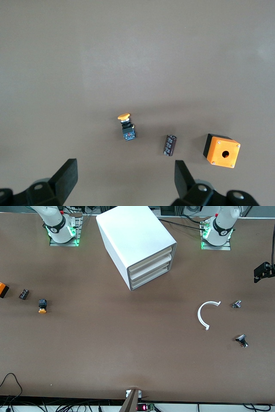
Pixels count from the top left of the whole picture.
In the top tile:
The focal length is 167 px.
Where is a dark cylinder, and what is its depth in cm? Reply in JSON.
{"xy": [170, 145], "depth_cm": 51.8}
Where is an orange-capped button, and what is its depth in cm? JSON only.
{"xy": [127, 127], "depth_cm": 51.0}
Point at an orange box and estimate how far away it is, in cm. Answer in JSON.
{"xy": [221, 150], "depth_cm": 48.2}
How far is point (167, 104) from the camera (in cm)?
52.7
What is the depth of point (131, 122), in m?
0.536
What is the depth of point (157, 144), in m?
0.546
